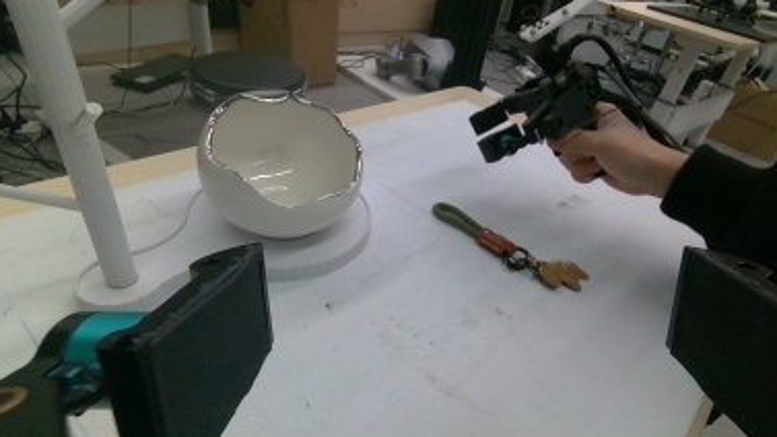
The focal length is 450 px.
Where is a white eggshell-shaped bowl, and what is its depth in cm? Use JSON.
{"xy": [281, 165], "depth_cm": 42.4}
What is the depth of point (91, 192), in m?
0.277
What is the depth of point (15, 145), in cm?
150.5
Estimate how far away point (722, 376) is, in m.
0.079
